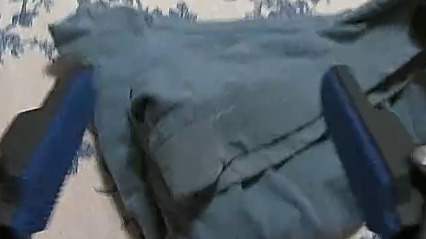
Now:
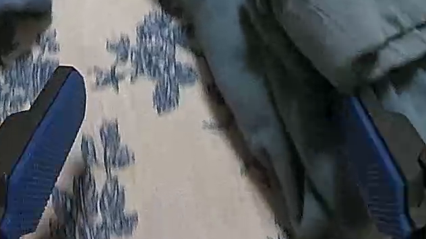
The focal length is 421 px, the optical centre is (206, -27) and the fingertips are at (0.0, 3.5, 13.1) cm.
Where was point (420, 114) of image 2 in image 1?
[267, 204]
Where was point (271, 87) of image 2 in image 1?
[146, 168]
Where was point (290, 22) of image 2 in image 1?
[153, 147]
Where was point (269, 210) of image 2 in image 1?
out of view
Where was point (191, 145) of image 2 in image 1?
[84, 204]
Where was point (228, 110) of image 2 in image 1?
[113, 180]
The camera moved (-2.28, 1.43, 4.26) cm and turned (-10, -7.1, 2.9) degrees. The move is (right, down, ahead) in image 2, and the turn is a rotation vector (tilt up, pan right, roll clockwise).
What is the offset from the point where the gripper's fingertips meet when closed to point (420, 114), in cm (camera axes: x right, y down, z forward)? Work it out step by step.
Same point in image 1: (267, 204)
Lens distortion: too large to triangulate
Depth by eye ≈ 11.9 cm
Right of the camera ≈ 7.0 cm
Down from the camera ≈ 4.6 cm
From the fingertips = (right, down, depth) − fingertips = (7.0, 4.6, 11.9) − (0.0, 3.5, 13.1) = (7.0, 1.1, -1.2) cm
Between the fingers? no
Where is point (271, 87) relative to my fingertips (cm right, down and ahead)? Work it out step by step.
Same point in image 1: (146, 168)
Lens distortion: too large to triangulate
Depth by eye ≈ 12.8 cm
Right of the camera ≈ 2.1 cm
Down from the camera ≈ 3.6 cm
From the fingertips = (right, down, depth) − fingertips = (2.1, 3.6, 12.8) − (0.0, 3.5, 13.1) = (2.1, 0.1, -0.3) cm
Between the fingers? maybe
